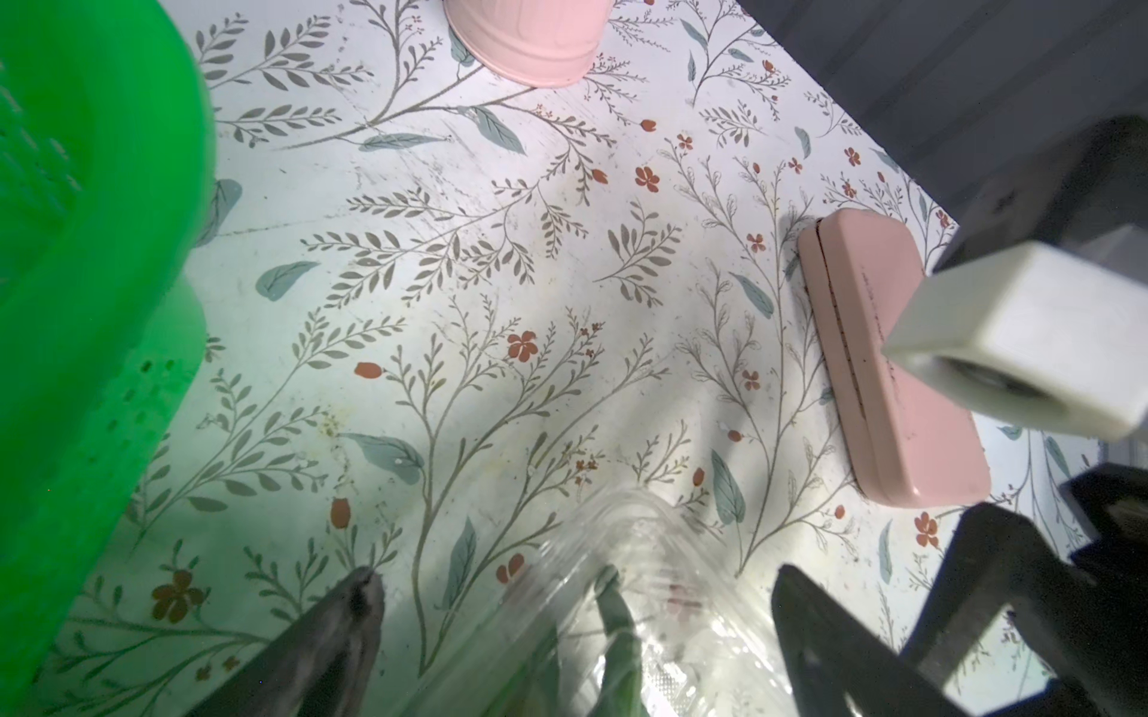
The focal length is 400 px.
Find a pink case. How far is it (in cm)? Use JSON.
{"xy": [910, 434], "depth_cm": 20.5}
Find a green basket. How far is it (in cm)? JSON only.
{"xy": [105, 110], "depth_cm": 7.0}
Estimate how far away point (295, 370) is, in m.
0.152
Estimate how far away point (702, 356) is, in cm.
21.5
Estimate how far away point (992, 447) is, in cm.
27.0
